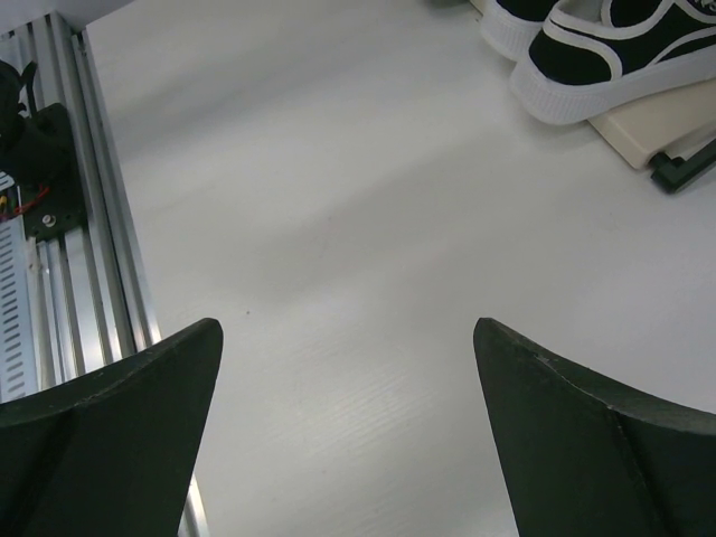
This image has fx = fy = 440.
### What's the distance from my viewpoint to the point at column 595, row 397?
83mm

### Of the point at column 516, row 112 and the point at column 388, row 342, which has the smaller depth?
the point at column 388, row 342

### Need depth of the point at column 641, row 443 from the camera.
64mm

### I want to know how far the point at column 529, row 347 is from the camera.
115mm

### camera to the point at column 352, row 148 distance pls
453mm

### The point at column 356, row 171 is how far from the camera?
442mm

